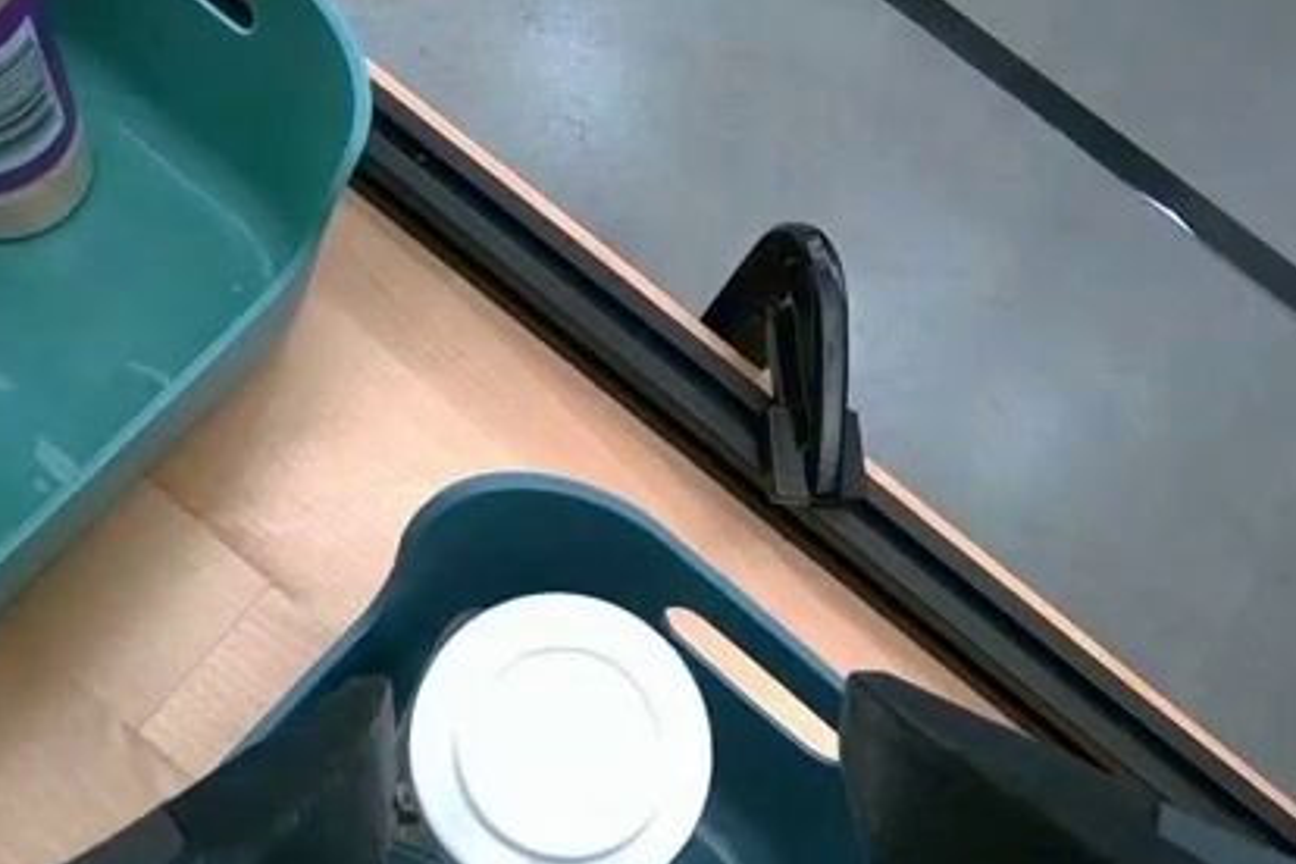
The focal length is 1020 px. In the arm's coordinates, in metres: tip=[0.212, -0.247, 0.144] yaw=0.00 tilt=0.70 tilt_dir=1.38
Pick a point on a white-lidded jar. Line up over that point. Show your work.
White-lidded jar: pixel (558, 721)
Where the gripper would land: (546, 768)
Gap right in the picture ≈ 0.001 m
Gap up in the picture ≈ 0.007 m
Picture right, in the arm's axes = (cos(yaw), sin(yaw)) = (cos(0.00), sin(0.00)) = (1.000, 0.000)
Picture up, in the arm's axes = (-sin(yaw), cos(yaw)) = (0.000, 1.000)
Move = gap right × picture right + gap up × picture up = 0.001 × (1.000, 0.000) + 0.007 × (0.000, 1.000) = (0.001, 0.007) m
New position = tip + move = (0.212, -0.247) + (0.001, 0.007) = (0.213, -0.240) m
Distance to move = √(0.001² + 0.007²) = 0.007 m
Lined up before the move (within 0.02 m)? 0.007 < 0.02, so yes
